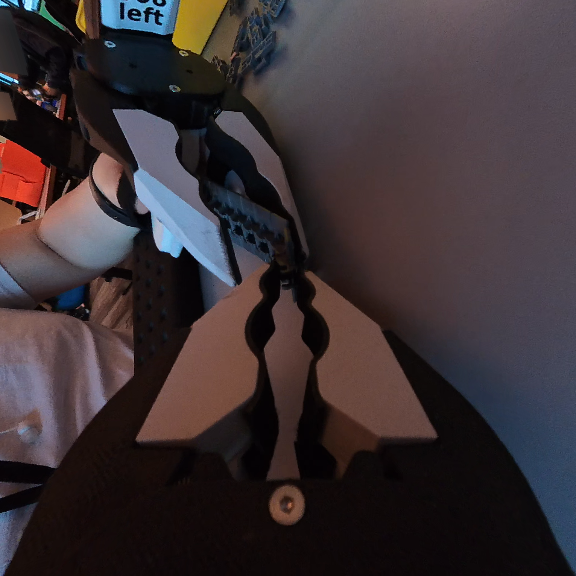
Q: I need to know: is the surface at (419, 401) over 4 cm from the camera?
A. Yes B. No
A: A
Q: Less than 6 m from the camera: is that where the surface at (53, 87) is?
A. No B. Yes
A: B
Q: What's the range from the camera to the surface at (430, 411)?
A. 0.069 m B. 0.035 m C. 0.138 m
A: A
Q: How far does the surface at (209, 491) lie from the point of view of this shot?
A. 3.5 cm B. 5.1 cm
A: B
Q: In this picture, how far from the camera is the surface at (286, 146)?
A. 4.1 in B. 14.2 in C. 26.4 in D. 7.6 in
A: D
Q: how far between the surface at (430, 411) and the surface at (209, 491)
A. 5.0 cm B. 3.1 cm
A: A
